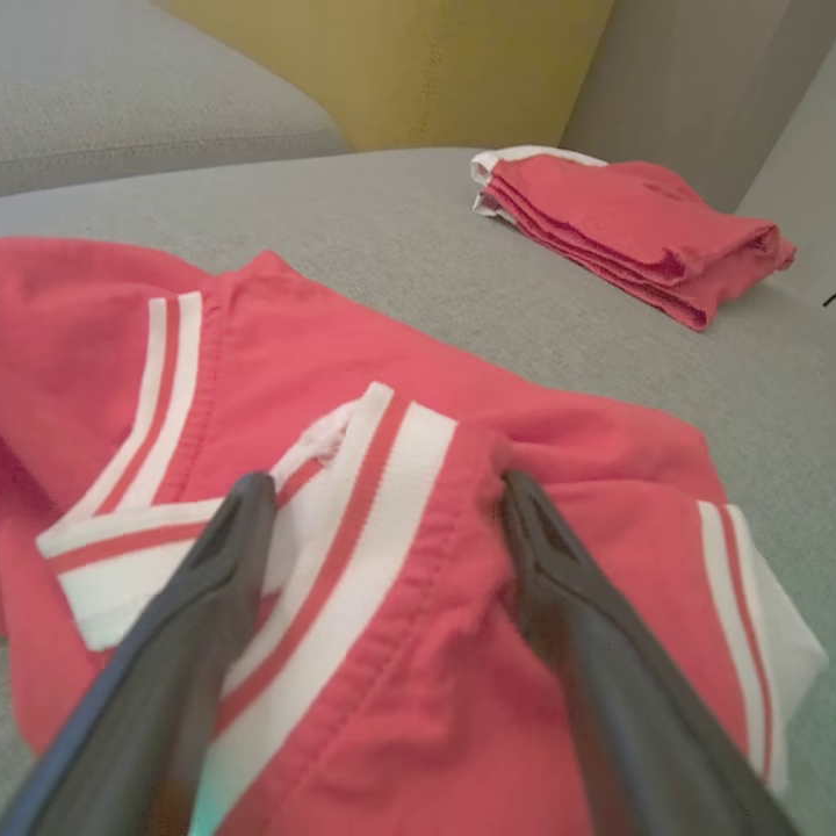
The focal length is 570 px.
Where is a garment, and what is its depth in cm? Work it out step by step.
Pixel: (618, 216)
Edge pixels: (492, 151), (752, 286)
Size in pixels = sqrt((752 - 492)^2 + (286 - 151)^2) = 293 px
True size ≈ 18.1 cm
Depth = focal length * true size / size in pixels = 570 * 18.1 / 293 = 35.2 cm
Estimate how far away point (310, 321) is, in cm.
15.0
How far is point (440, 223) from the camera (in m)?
0.34
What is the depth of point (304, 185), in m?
0.35
